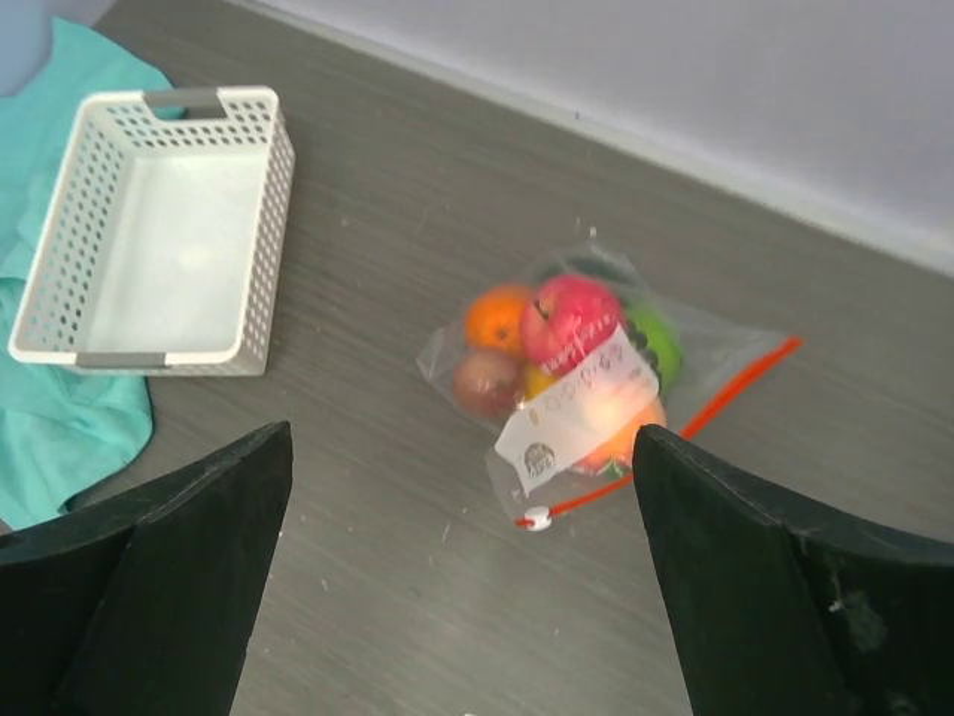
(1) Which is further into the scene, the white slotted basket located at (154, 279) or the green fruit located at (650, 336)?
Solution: The white slotted basket
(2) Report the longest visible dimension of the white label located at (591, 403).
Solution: 4.8 inches
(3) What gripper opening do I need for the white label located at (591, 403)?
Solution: 2.0 inches
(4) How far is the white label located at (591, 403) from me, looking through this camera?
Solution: 15.8 inches
